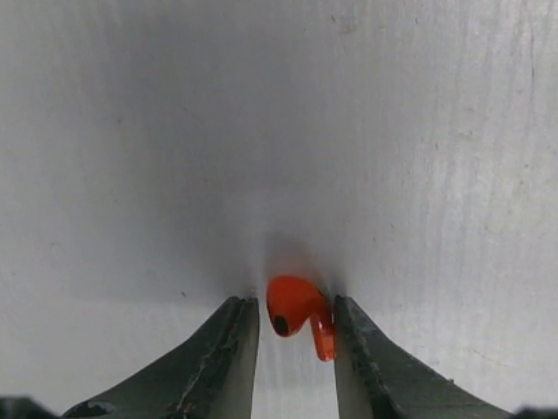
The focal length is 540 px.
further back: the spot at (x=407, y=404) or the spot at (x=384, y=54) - The spot at (x=384, y=54)
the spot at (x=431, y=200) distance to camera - 13.1 cm
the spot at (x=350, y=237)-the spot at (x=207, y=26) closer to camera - The spot at (x=207, y=26)
